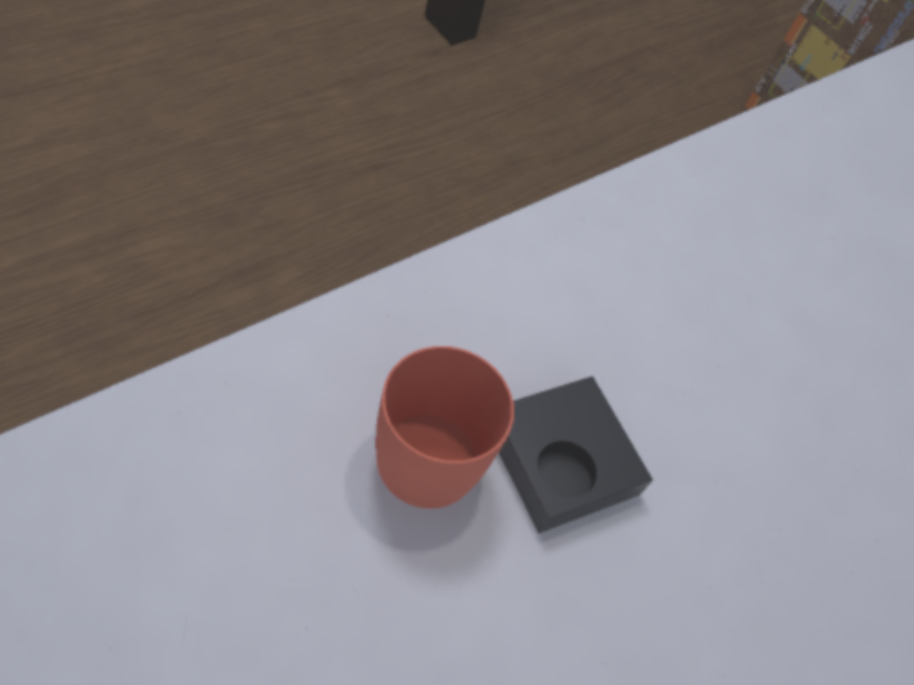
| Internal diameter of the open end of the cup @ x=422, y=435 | 7.3 cm |
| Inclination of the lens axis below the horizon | 55 deg |
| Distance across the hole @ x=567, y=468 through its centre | 3.8 cm |
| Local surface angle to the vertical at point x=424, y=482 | 3 deg |
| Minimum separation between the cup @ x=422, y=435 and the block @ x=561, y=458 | 1.1 cm |
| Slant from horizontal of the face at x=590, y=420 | 0 deg |
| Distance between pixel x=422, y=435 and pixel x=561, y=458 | 9.0 cm |
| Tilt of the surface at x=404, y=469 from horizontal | 88 deg |
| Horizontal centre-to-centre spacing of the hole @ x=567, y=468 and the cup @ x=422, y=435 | 8.4 cm |
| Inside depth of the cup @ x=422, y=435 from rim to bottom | 7.2 cm |
